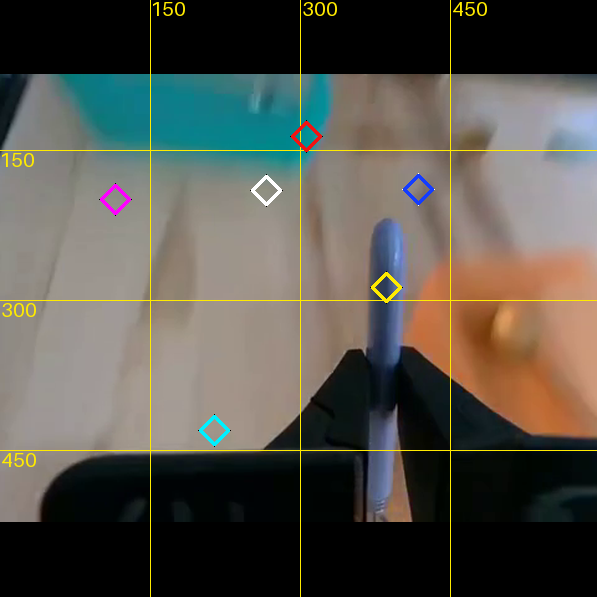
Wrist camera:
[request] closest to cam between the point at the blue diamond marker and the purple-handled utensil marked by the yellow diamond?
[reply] The purple-handled utensil marked by the yellow diamond.
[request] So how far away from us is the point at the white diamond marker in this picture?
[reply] 33.0 cm.
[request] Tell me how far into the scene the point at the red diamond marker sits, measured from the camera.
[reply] 32.0 cm.
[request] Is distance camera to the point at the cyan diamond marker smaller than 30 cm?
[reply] Yes.
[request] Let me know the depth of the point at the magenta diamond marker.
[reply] 30.3 cm.
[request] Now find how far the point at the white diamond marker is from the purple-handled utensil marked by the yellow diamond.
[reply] 25.8 cm.
